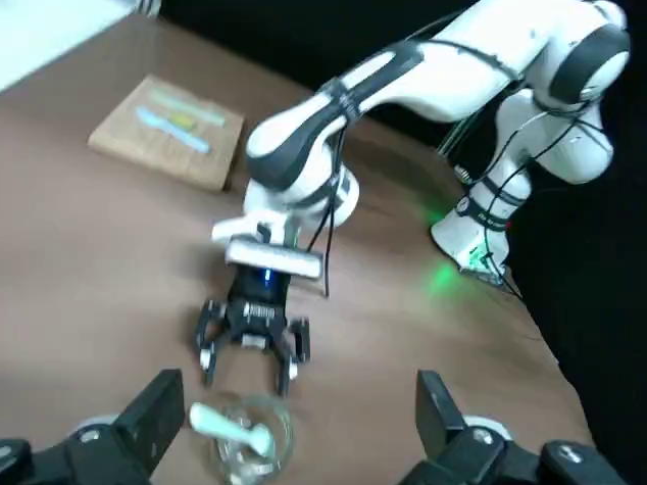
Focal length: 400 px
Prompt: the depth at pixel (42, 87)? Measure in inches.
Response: 29 in from the camera.

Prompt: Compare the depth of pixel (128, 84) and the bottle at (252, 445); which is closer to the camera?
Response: the bottle at (252, 445)

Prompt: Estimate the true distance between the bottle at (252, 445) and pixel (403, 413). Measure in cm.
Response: Somewhere around 26 cm.

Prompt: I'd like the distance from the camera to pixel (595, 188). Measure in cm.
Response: The depth is 89 cm.

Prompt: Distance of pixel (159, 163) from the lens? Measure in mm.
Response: Looks like 716 mm.

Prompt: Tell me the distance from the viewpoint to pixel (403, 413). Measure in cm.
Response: Roughly 57 cm from the viewpoint.

